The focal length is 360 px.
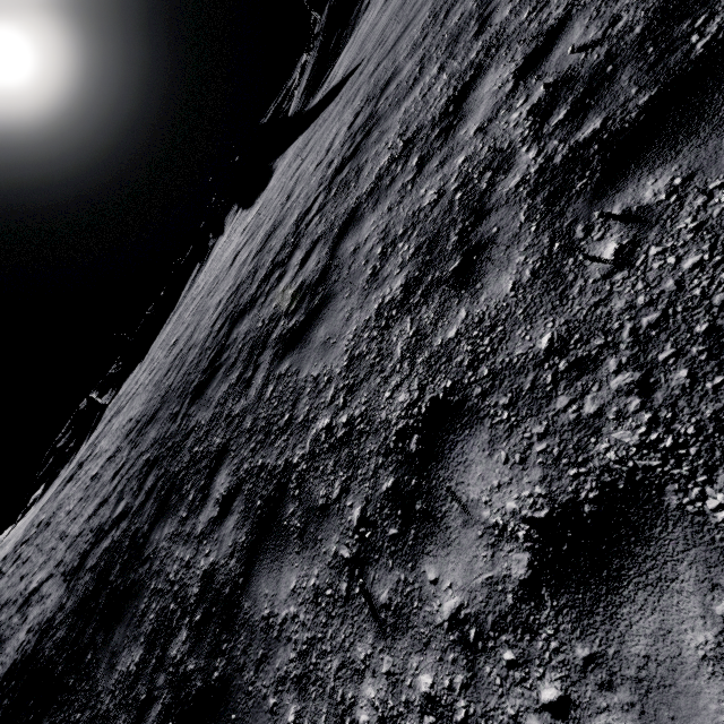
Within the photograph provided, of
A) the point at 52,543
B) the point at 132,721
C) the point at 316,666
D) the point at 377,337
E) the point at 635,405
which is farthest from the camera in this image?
the point at 52,543

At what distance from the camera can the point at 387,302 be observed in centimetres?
359

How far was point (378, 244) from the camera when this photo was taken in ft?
14.2

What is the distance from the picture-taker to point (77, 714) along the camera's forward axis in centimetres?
546

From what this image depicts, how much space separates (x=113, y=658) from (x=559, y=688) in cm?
677

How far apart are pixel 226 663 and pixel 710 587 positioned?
3.66 metres

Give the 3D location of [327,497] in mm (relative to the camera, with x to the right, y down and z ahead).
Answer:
(-292, 1143, 3061)

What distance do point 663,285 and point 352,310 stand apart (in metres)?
2.87

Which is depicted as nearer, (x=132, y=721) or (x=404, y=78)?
(x=132, y=721)

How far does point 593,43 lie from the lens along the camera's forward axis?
9.32ft

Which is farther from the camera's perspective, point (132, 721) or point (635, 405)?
point (132, 721)

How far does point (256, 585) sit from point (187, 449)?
4304 millimetres

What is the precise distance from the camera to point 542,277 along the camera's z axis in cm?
227

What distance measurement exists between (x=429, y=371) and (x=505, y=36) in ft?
13.6

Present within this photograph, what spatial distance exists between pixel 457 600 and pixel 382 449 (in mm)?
1104

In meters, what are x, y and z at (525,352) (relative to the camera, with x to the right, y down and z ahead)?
(0.97, -0.06, 2.14)

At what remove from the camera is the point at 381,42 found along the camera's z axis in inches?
424

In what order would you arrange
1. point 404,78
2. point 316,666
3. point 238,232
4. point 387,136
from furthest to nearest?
point 238,232 → point 404,78 → point 387,136 → point 316,666

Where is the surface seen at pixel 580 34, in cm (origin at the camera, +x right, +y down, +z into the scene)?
(182, -273, 301)

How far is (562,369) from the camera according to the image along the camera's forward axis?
1.92 meters

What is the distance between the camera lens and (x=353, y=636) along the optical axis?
2291mm

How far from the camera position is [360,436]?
3.04 m
